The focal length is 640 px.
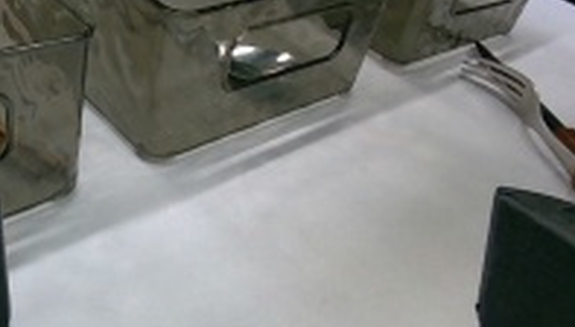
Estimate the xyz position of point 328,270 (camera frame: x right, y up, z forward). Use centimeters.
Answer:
(1.6, -4.4, 26.3)

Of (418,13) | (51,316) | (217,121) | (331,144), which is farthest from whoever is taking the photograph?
(418,13)

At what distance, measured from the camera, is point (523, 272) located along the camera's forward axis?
0.091 m

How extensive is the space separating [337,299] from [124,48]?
0.137m

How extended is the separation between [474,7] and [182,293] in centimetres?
29.6

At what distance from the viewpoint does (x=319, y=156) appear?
325 mm

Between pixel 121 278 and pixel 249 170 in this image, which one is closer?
pixel 121 278

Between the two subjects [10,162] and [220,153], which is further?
[220,153]

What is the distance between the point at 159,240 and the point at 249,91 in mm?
90

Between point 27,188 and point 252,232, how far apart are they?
0.309 ft

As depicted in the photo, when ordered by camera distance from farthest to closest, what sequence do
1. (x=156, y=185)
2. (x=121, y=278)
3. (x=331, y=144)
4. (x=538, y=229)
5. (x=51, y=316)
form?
(x=331, y=144) > (x=156, y=185) > (x=121, y=278) > (x=51, y=316) > (x=538, y=229)

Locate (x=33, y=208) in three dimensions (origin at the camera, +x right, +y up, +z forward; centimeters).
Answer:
(-10.3, -1.8, 24.4)

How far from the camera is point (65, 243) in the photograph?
235mm

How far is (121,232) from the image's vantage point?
0.248 meters

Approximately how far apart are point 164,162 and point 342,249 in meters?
0.089

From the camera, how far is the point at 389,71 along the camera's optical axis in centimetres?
41.4

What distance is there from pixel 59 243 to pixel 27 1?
3.82 inches

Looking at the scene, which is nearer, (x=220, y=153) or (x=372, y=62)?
(x=220, y=153)

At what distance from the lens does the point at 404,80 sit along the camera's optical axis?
1.346ft

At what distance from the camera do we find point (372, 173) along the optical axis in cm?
32.4

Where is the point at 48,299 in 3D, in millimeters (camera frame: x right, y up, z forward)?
(-85, -48, 213)

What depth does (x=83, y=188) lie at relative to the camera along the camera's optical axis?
0.261 m

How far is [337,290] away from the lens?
25.6 cm
